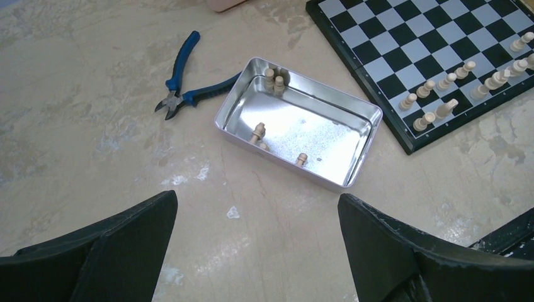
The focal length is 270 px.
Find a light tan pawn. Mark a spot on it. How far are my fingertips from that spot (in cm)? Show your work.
Where the fingertips would meet: pixel (257, 197), depth ≈ 14.8 cm
Light tan pawn: pixel (423, 121), depth ≈ 34.3 cm
Ahead = object depth - fingertip depth = 34.3 - 14.8 = 19.5 cm
Right of the fingertips ≈ 20.2 cm
Down from the fingertips ≈ -6.4 cm
Distance = √(ahead² + right² + down²) = √(19.5² + 20.2² + (-6.4)²) = 28.8 cm
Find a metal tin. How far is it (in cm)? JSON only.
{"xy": [321, 123], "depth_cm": 39.0}
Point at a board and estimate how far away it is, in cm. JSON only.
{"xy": [403, 41], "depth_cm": 40.3}
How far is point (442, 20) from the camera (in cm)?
40.9
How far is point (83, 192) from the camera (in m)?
0.385
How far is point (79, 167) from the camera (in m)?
0.395
